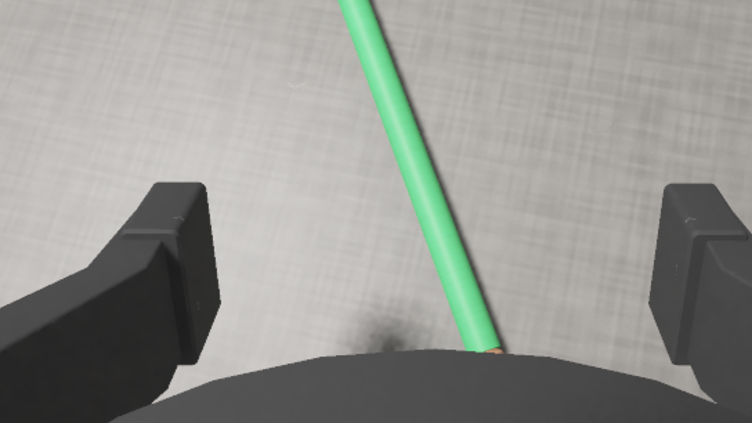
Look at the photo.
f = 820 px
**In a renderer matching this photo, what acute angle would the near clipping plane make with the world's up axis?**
73 degrees

